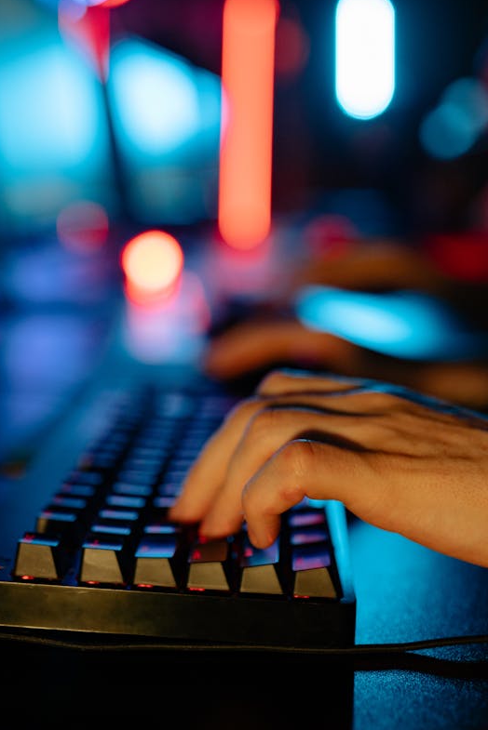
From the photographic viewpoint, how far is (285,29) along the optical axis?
4742 millimetres

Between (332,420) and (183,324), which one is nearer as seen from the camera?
(332,420)

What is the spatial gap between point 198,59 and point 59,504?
65.0 inches

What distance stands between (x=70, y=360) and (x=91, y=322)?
0.23m

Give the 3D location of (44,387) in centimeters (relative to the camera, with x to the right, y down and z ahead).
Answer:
(-17, 2, 77)

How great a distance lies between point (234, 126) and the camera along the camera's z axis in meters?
2.33

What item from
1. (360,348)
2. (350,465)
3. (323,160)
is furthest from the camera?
(323,160)

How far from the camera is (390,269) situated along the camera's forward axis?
139 centimetres

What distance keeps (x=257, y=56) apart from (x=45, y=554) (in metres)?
2.29

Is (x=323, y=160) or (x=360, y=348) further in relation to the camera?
(x=323, y=160)

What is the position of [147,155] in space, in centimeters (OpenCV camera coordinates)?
(-17, -38, 159)

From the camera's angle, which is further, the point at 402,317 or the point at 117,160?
the point at 117,160

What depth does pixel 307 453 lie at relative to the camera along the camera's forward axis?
1.27 ft

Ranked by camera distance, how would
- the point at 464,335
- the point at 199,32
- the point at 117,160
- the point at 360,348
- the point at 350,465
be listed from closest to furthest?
the point at 350,465 < the point at 360,348 < the point at 464,335 < the point at 117,160 < the point at 199,32

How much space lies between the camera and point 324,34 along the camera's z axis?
5328 millimetres

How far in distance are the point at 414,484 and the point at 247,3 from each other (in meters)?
2.55

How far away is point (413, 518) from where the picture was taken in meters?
0.39

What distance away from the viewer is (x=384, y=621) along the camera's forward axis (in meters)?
0.39

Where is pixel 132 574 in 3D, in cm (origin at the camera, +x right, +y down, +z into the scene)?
(-4, 8, 36)

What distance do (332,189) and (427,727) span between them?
17.7 feet

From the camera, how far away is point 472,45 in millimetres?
5534

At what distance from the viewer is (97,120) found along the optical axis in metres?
1.36

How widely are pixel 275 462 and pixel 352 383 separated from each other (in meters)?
0.15
